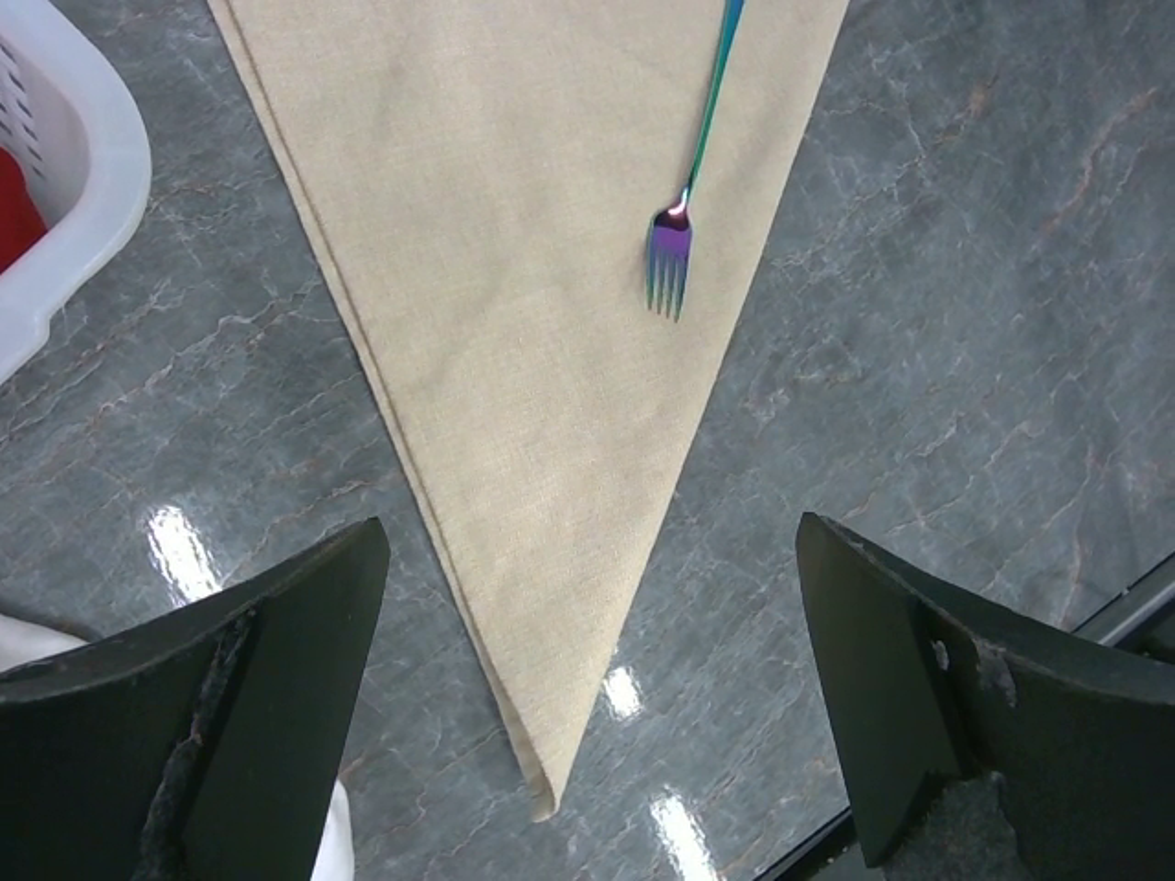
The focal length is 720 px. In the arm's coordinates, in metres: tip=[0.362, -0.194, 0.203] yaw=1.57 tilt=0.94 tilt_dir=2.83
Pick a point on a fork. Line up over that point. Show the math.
Fork: pixel (667, 257)
Spot straight below the gripper: (437, 485)
Error right in the image ≈ 0.115 m
Error up in the image ≈ 0.111 m
Image right, in the arm's axes = (cos(yaw), sin(yaw)) = (cos(1.57), sin(1.57)) = (0.001, 1.000)
Image up, in the arm's axes = (-sin(yaw), cos(yaw)) = (-1.000, 0.001)
Move = error right × image right + error up × image up = 0.115 × (0.001, 1.000) + 0.111 × (-1.000, 0.001) = (-0.111, 0.115) m
Target = tip + move = (0.362, -0.194) + (-0.111, 0.115) = (0.251, -0.079) m
Distance to move = √((-0.111)² + 0.115²) = 0.160 m
Lined up before moving (within 0.02 m)? 0.160 ≥ 0.02, so no
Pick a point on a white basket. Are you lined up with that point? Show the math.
White basket: pixel (70, 123)
Spot straight below the gripper: (437, 485)
Error right in the image ≈ -0.112 m
Error up in the image ≈ 0.105 m
Image right, in the arm's axes = (cos(yaw), sin(yaw)) = (cos(1.57), sin(1.57)) = (0.001, 1.000)
Image up, in the arm's axes = (-sin(yaw), cos(yaw)) = (-1.000, 0.001)
Move = error right × image right + error up × image up = -0.112 × (0.001, 1.000) + 0.105 × (-1.000, 0.001) = (-0.105, -0.112) m
Target = tip + move = (0.362, -0.194) + (-0.105, -0.112) = (0.257, -0.306) m
Distance to move = √((-0.105)² + (-0.112)²) = 0.154 m
Lined up (within 0.02 m)? 0.154 ≥ 0.02, so no
